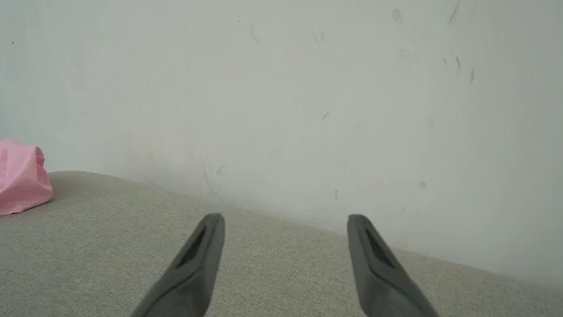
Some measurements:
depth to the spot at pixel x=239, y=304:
11in
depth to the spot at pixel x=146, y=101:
25in
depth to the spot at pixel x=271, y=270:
13in
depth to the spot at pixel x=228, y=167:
25in
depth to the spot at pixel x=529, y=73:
14in
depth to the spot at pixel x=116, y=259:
13in
